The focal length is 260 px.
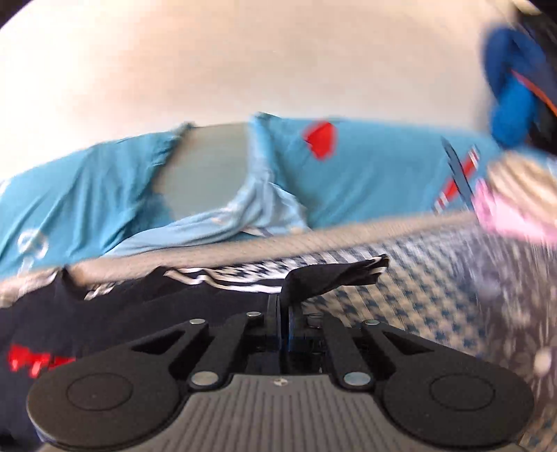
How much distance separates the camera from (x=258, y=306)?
0.236 m

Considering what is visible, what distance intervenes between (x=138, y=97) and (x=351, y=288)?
0.417 m

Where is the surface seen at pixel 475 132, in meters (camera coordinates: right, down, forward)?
(0.500, -0.278, 0.483)

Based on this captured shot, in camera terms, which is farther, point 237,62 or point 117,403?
point 237,62

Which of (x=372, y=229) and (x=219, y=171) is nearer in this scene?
(x=219, y=171)

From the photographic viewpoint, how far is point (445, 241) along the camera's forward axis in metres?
0.343

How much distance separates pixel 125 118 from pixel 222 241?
268 millimetres

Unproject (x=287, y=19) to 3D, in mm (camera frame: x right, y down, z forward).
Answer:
(13, -375, 318)

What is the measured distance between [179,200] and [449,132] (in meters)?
0.510

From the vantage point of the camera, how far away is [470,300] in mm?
234

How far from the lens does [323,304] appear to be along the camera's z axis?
0.822 feet

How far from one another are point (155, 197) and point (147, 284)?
11.7 centimetres

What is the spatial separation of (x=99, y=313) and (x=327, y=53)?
507 millimetres

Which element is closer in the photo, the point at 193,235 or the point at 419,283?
the point at 419,283

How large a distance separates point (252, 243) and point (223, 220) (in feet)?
0.150

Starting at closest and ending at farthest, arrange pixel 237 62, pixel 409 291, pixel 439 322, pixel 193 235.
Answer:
1. pixel 439 322
2. pixel 409 291
3. pixel 193 235
4. pixel 237 62

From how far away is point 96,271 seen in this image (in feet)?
0.919

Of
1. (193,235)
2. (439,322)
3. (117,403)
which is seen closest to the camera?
(117,403)

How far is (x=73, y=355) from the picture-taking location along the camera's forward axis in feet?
0.565

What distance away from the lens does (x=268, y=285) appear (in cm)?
27.1

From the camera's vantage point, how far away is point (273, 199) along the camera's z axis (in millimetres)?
324

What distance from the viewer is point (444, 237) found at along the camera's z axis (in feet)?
1.170

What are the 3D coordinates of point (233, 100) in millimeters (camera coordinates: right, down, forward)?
(-74, -226, 368)
